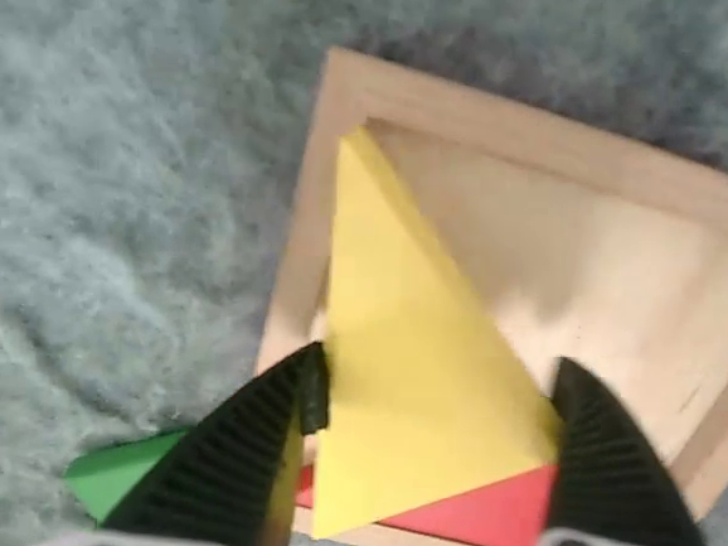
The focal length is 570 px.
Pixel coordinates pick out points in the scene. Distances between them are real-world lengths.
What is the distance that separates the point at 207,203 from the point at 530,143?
6.9 centimetres

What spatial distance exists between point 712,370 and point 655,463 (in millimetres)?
62

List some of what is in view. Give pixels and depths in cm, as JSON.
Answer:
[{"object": "red triangle", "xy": [474, 515], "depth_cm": 15.6}, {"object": "yellow triangle", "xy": [411, 377], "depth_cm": 11.0}, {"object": "tray", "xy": [305, 226], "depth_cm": 11.7}]

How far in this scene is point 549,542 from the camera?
0.237 feet

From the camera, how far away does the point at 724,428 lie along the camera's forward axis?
142 millimetres

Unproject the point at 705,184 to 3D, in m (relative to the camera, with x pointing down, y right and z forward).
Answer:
(-0.017, 0.067, 0.108)

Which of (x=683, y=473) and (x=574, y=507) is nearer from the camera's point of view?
(x=574, y=507)

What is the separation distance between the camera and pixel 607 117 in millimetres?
111

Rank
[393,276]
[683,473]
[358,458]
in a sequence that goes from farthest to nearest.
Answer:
[683,473] → [358,458] → [393,276]

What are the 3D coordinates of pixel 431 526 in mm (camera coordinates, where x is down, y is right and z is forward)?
(72, 19, 160)

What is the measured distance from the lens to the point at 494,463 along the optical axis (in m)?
0.108

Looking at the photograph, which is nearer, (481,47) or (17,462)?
(481,47)

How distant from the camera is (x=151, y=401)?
15.1 centimetres

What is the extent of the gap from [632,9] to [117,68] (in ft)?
0.322

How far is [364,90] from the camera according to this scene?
0.104 metres

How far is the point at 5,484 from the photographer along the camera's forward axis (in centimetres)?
16.8

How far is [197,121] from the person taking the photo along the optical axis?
0.385 ft

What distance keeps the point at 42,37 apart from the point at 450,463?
0.115m
